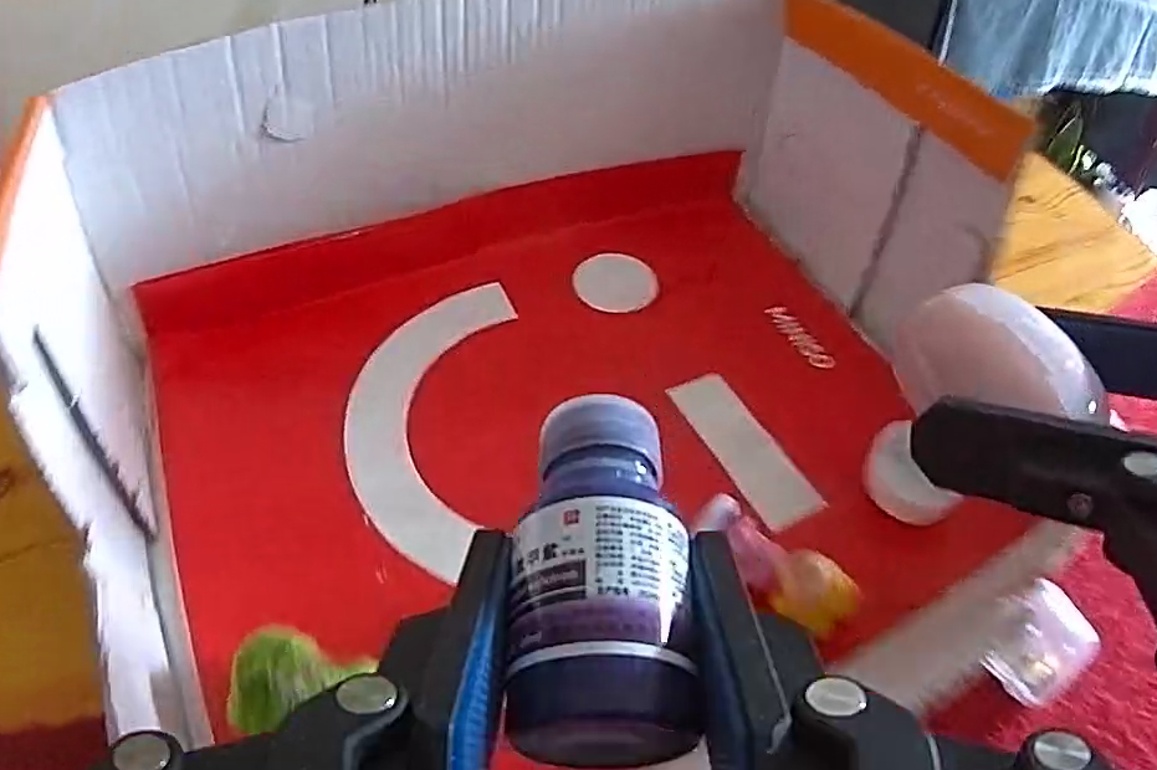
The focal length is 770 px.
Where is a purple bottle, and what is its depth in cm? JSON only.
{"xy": [605, 581], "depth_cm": 10.3}
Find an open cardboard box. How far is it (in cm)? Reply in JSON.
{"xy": [475, 85], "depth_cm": 26.8}
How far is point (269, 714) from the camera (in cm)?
15.7
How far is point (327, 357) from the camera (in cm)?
26.6
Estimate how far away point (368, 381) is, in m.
0.26
